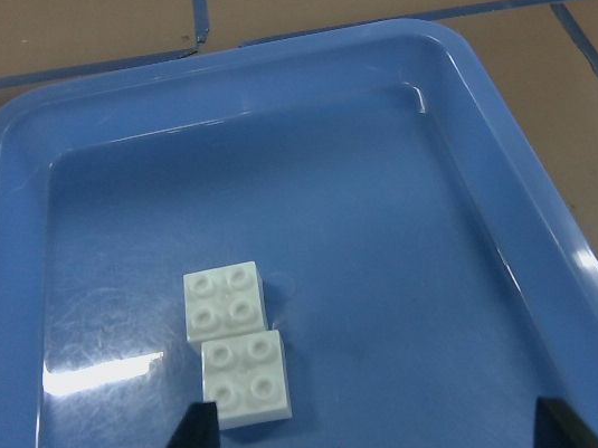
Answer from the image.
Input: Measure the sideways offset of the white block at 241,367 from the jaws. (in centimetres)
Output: left: 4.9
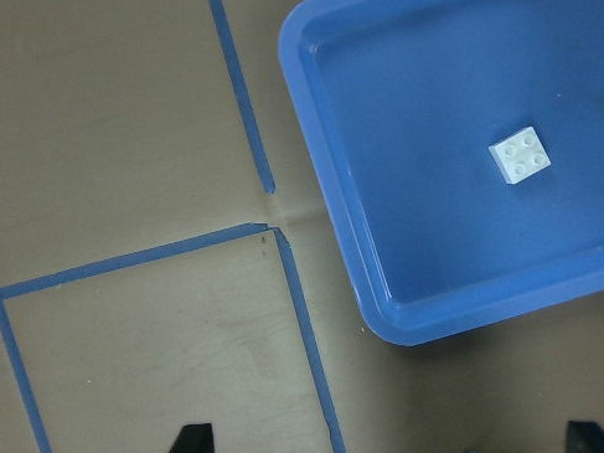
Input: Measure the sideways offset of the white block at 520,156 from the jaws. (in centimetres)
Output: right: 11.4
